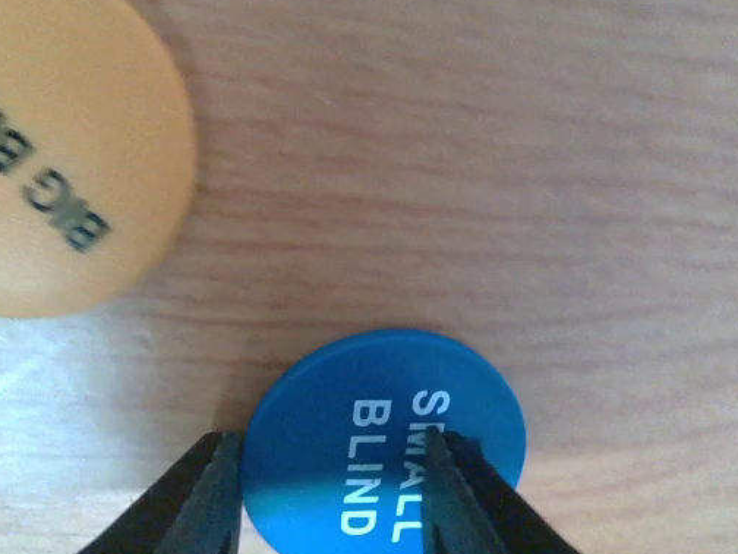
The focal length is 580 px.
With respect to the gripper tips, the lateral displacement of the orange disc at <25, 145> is 4.0 cm to the left.
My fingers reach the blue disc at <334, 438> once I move 0.1 cm to the right, 0.6 cm up and 0.1 cm back.
